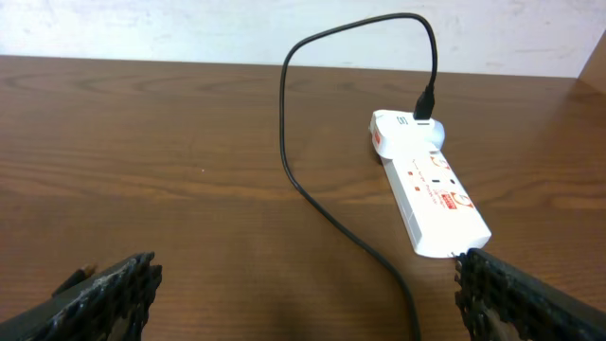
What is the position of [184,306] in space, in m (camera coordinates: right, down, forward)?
(-0.081, 0.096, 0.213)

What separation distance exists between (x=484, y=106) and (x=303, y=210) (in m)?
0.36

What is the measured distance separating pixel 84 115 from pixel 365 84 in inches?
16.30

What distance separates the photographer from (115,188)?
0.30 meters

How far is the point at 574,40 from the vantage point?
541 mm

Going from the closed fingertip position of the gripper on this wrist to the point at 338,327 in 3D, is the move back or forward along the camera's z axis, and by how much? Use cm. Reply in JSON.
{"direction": "forward", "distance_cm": 10.9}

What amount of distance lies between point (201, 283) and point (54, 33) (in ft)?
1.84

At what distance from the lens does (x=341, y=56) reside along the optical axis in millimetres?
558

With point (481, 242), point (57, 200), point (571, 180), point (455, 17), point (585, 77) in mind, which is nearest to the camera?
point (481, 242)

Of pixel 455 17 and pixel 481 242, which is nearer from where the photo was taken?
pixel 481 242

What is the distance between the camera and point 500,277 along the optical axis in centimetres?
7.6

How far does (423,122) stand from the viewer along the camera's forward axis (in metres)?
0.30

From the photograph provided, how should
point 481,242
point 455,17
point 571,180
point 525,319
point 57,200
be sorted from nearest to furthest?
1. point 525,319
2. point 481,242
3. point 57,200
4. point 571,180
5. point 455,17

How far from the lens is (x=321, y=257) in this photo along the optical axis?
245 mm

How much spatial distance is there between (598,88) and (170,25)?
2.471ft

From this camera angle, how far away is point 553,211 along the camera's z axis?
0.988 ft

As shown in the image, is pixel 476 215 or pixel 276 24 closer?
pixel 476 215

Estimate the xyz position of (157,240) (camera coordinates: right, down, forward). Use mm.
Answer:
(-119, 60, 256)

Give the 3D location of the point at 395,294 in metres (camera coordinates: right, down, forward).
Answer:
(0.069, 0.091, 0.223)

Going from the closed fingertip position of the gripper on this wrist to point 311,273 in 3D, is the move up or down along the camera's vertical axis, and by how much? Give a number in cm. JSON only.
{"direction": "down", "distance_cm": 4.5}

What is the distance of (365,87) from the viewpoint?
0.49m

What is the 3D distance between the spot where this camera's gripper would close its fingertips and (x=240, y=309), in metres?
0.14

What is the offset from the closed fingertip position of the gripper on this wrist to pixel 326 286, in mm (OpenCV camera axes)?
(19, 52, 131)

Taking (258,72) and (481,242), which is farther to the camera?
(258,72)

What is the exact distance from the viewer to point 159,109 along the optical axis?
1.412 ft

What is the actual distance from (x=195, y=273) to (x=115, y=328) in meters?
0.17

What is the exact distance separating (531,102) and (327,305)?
19.18 inches
